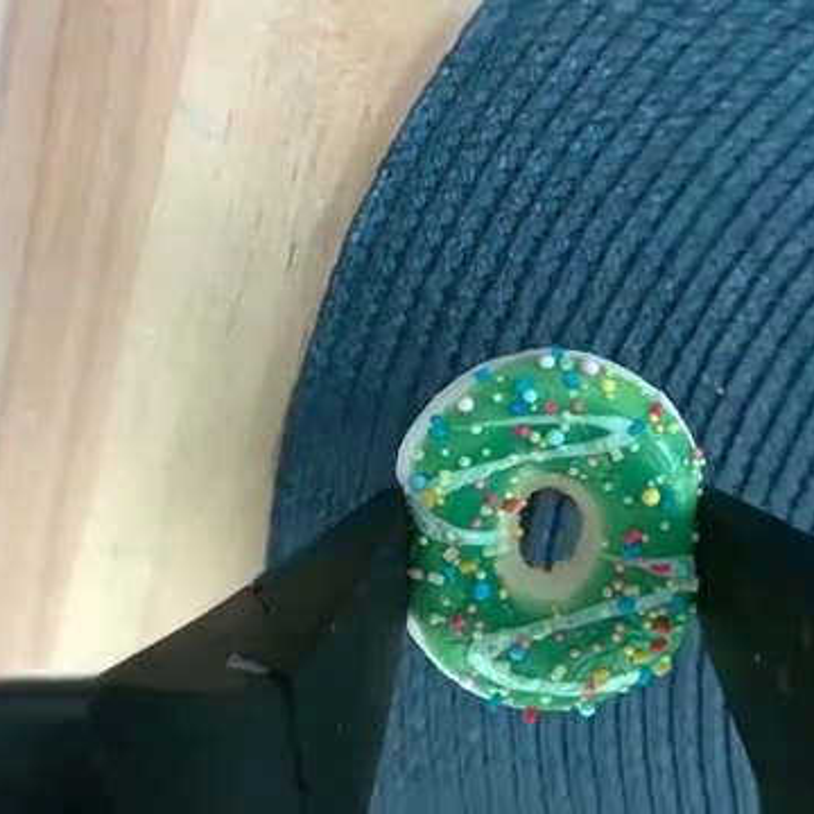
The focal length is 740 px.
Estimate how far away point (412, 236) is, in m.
0.126
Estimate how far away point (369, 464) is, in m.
0.130
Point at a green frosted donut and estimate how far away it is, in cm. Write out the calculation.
Pixel: (555, 636)
Edges: (545, 351), (558, 708)
Size in pixels = √((558 - 545)² + (708 - 351)²) = 357 px
True size ≈ 4.8 cm
Depth = focal length · true size / size in pixels = 740 · 4.8 / 357 = 9.9 cm
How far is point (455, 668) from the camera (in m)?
0.099
